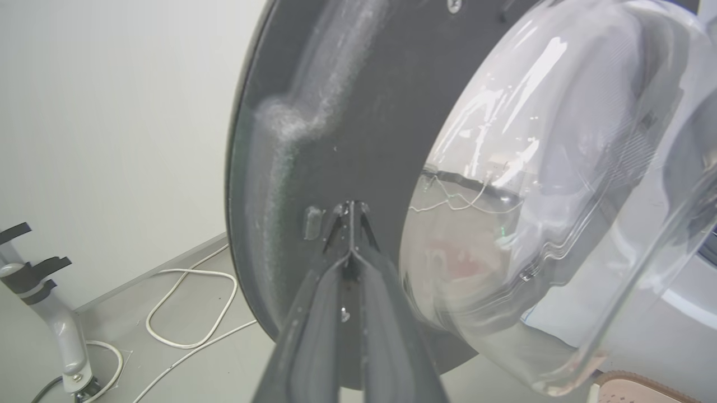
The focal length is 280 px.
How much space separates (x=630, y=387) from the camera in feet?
1.301

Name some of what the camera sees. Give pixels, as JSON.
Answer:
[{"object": "grey stand", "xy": [51, 319]}]
